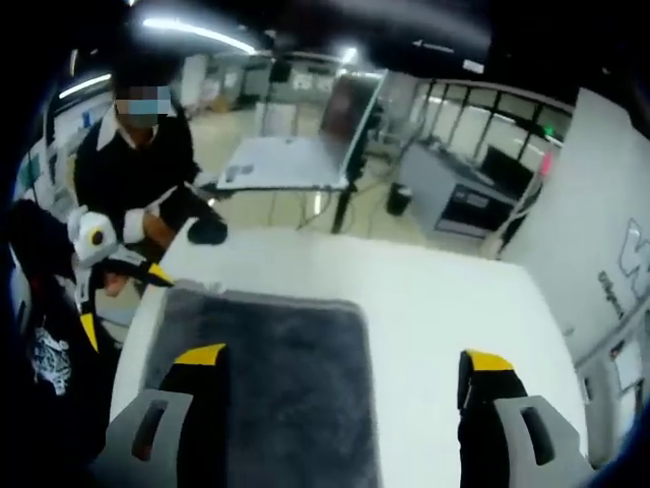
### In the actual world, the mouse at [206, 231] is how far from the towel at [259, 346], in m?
Best guess: 0.278 metres.

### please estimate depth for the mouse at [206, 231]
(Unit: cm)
The camera is 39.6 centimetres from the mouse at [206, 231].

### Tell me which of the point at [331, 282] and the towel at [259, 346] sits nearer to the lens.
the towel at [259, 346]

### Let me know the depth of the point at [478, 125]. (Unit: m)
2.913 metres or so.

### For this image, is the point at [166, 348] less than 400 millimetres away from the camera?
yes

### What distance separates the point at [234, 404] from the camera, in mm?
The depth is 199 millimetres.

